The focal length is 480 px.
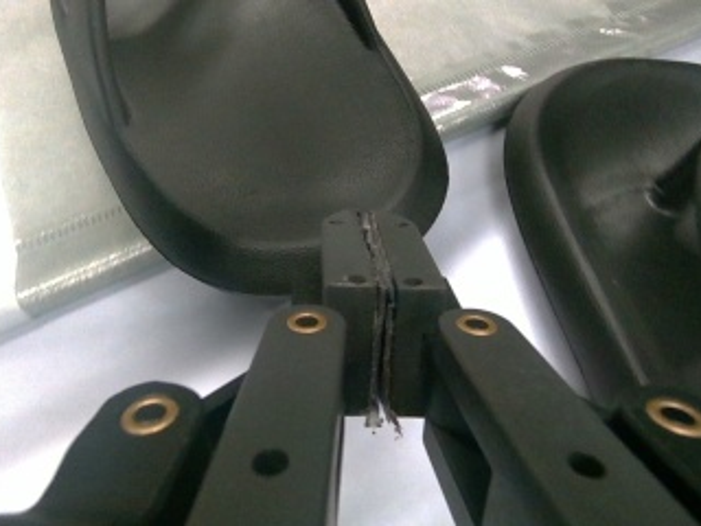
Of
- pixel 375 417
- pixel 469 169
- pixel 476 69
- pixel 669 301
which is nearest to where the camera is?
pixel 375 417

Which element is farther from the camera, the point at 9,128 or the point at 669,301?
the point at 9,128

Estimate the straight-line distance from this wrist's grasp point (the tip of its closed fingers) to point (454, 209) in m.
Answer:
0.06

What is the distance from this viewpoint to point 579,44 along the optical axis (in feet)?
0.64

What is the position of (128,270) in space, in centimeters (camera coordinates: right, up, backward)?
(-6.9, -0.2, -14.5)

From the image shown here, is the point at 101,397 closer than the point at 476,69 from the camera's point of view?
Yes

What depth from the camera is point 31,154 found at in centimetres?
16.8

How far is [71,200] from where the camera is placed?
0.517ft

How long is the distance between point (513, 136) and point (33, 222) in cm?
16.1

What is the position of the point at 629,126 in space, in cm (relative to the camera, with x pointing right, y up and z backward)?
(8.7, 4.3, -15.1)

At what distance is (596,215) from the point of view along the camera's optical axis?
13.7 centimetres

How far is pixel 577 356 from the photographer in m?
0.13

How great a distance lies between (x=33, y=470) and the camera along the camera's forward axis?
0.12 meters

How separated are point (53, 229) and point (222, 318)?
0.07m

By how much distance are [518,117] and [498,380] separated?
0.396ft

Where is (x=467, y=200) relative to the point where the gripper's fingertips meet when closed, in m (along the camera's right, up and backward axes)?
(0.039, 0.016, -0.054)

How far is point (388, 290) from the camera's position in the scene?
0.267ft

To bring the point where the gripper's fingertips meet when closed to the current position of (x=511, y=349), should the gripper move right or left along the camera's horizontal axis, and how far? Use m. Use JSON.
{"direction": "right", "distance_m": 0.023}

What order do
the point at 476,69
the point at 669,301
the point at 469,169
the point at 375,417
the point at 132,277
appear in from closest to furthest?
the point at 375,417 → the point at 669,301 → the point at 132,277 → the point at 469,169 → the point at 476,69

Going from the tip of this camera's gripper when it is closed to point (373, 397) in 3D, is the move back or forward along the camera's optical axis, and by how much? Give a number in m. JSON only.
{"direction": "back", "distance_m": 0.024}

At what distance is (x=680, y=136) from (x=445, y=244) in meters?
0.08

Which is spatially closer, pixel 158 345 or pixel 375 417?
pixel 375 417

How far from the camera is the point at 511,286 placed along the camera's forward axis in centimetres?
14.6

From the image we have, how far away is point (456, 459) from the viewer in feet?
0.24

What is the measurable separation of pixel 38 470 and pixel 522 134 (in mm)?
168

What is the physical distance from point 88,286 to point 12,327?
0.02m

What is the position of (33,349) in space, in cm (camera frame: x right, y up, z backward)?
(-9.2, -2.5, -13.4)
